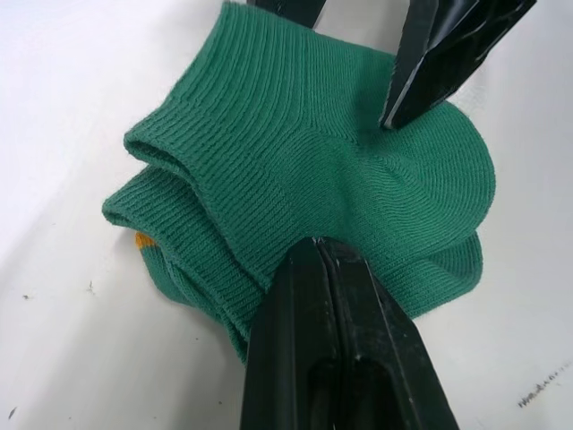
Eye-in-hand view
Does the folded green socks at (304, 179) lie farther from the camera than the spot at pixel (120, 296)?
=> No
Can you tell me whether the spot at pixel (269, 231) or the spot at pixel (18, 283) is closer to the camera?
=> spot at pixel (269, 231)
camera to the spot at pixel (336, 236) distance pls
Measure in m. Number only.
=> 0.096
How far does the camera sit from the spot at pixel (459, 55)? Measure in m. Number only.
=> 0.085
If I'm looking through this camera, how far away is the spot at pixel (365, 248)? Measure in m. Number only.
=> 0.099
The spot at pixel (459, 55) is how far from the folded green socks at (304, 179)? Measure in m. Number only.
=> 0.049
